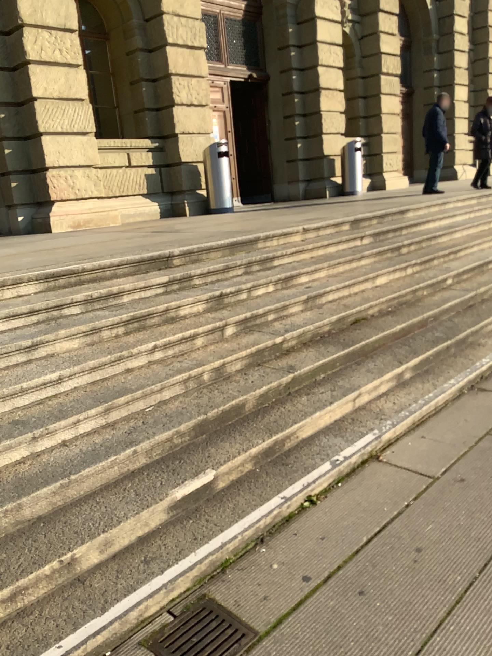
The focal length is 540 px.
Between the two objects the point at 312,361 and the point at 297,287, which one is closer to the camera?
the point at 312,361

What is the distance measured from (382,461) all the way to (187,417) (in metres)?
1.12

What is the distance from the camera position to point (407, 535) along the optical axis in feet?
7.88

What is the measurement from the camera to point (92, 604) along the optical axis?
1988 millimetres

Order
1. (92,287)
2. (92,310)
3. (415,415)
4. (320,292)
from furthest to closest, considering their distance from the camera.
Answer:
(320,292) > (92,287) > (92,310) > (415,415)

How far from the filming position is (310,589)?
213 cm

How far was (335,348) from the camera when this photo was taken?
12.9ft

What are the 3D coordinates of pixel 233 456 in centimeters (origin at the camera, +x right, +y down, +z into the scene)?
(-6, 70, 279)

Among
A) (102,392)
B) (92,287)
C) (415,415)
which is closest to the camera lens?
(102,392)

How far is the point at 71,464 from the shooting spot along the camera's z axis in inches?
101

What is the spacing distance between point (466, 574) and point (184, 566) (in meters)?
1.12

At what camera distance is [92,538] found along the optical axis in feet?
7.16

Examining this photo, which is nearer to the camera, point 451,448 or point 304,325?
point 451,448

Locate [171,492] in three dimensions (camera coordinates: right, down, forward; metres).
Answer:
(-0.33, 0.78, 2.46)

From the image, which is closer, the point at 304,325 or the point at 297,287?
the point at 304,325

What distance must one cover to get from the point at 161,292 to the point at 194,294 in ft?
0.86

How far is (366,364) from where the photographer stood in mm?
3857

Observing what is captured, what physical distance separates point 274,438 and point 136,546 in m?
0.97

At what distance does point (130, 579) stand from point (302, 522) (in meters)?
0.84

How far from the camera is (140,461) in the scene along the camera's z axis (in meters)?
2.67

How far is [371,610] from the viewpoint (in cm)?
201

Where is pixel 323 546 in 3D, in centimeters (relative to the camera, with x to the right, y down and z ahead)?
(34, 99, 238)

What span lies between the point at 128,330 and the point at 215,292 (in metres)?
0.99
